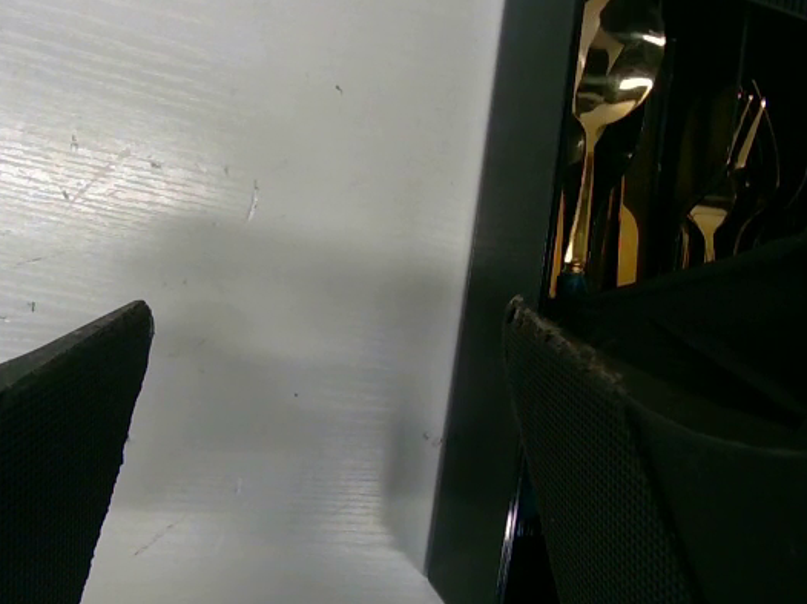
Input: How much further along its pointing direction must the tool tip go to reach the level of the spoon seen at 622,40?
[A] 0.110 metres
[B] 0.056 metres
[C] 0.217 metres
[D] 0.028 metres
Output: [A] 0.110 metres
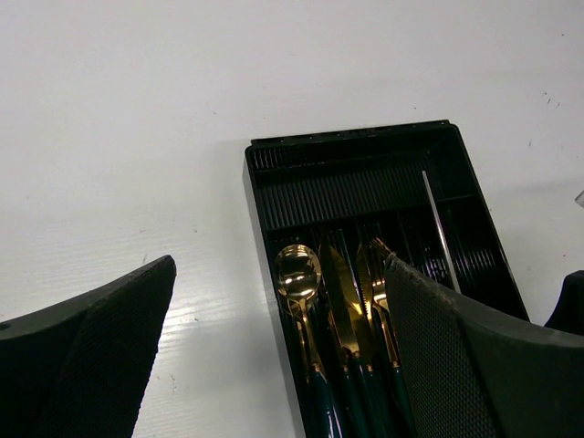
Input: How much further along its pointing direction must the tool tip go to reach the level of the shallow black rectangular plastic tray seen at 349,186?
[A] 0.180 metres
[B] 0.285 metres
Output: [A] 0.180 metres
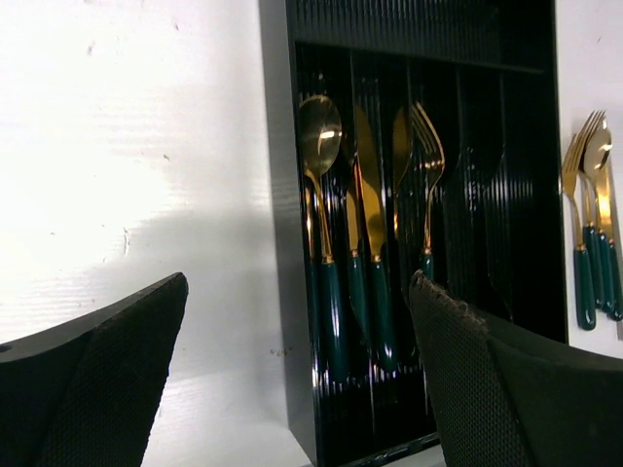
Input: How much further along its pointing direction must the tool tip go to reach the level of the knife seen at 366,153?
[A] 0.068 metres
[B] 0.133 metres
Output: [B] 0.133 metres
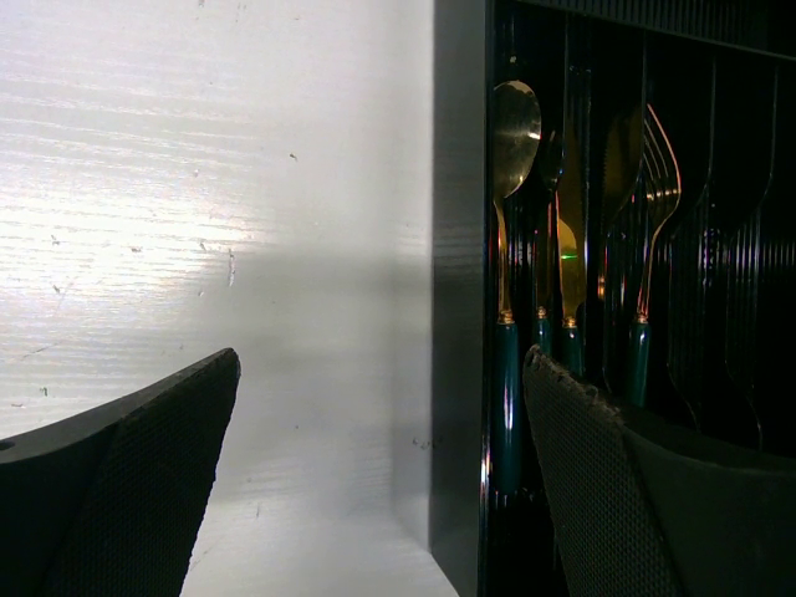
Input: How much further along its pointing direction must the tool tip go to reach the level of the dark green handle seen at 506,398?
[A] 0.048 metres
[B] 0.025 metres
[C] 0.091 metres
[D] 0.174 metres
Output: [B] 0.025 metres
